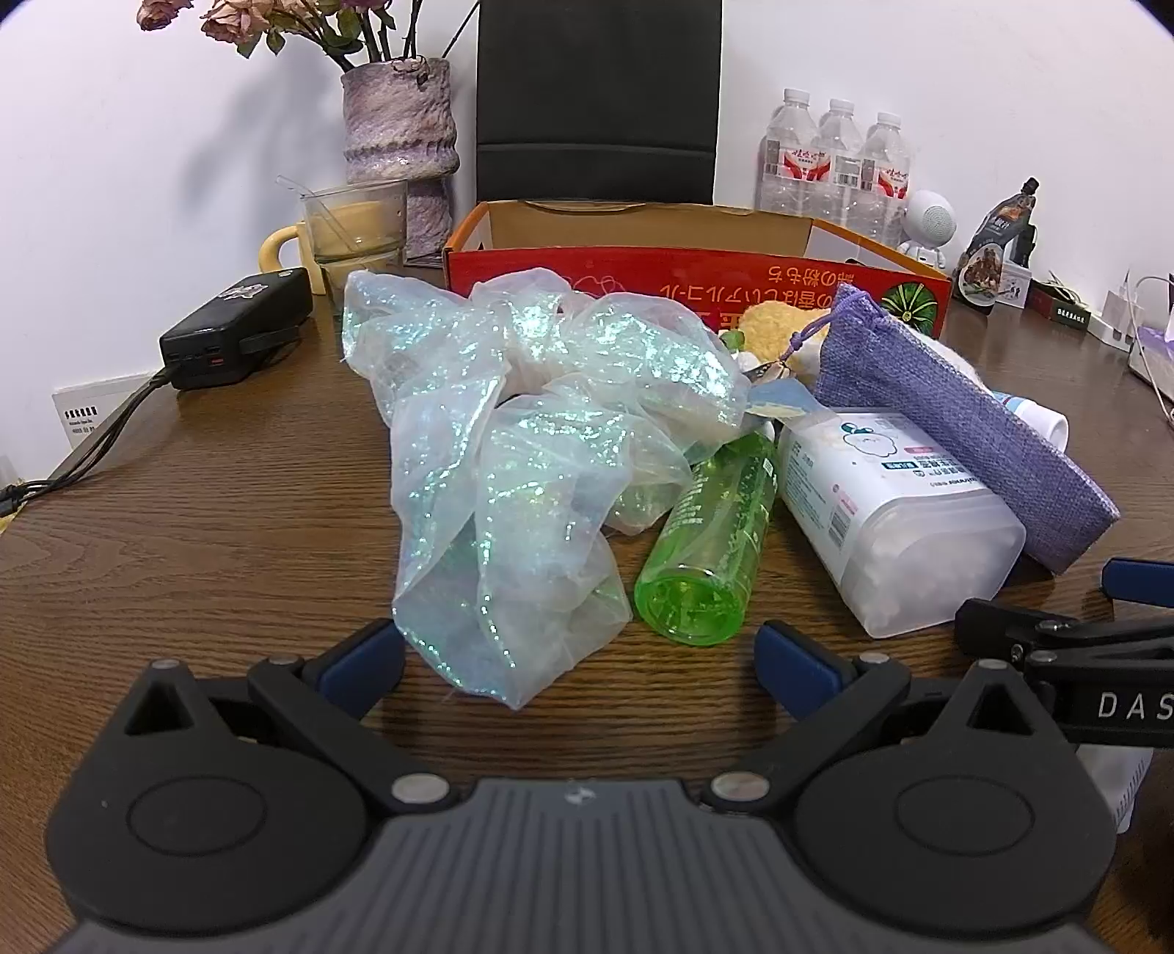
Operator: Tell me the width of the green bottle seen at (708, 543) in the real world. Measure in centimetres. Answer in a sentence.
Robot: A gripper closing on the green bottle seen at (708, 543) needs an opening of about 3 cm.
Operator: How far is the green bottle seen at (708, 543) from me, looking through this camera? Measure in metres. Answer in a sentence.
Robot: From the viewpoint of this photo, the green bottle seen at (708, 543) is 0.15 m away.
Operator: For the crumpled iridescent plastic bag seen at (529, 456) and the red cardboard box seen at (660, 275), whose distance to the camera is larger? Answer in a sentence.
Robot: Of the crumpled iridescent plastic bag seen at (529, 456) and the red cardboard box seen at (660, 275), the more remote from the camera is the red cardboard box.
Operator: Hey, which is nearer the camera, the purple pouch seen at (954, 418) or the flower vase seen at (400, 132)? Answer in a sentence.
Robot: Of the purple pouch seen at (954, 418) and the flower vase seen at (400, 132), the shallower in depth is the purple pouch.
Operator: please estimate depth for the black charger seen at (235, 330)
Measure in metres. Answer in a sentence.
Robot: The camera is separated from the black charger seen at (235, 330) by 0.29 m.
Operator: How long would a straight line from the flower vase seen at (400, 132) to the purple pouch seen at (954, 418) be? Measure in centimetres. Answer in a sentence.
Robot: The purple pouch seen at (954, 418) lies at a distance from the flower vase seen at (400, 132) of about 57 cm.
